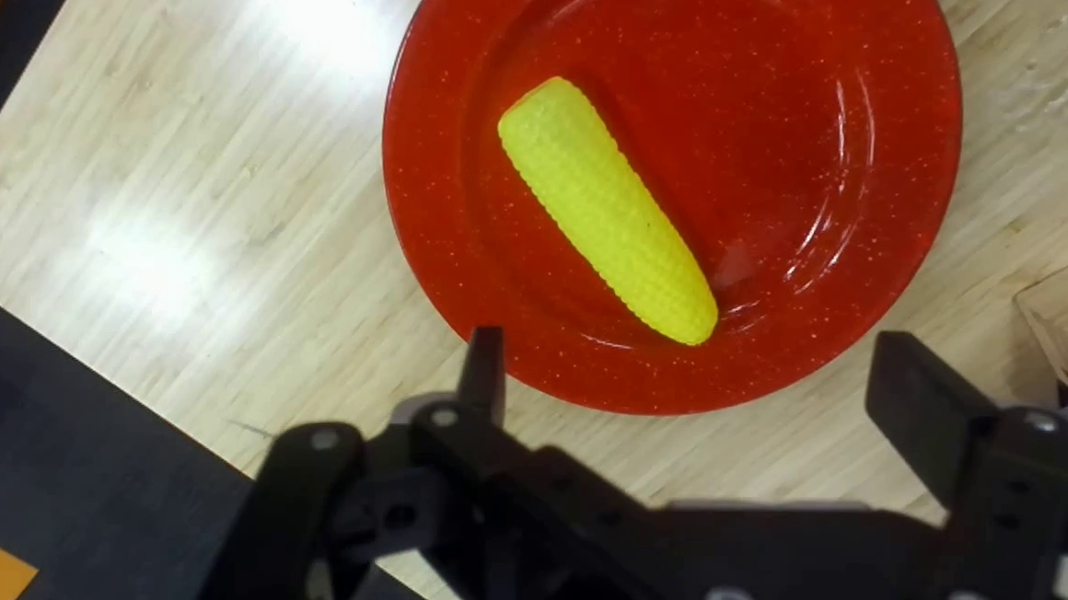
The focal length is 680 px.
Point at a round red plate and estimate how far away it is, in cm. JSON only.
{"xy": [760, 122], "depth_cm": 31.0}
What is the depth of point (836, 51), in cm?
29.2
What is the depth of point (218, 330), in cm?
37.4
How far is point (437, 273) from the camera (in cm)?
33.3
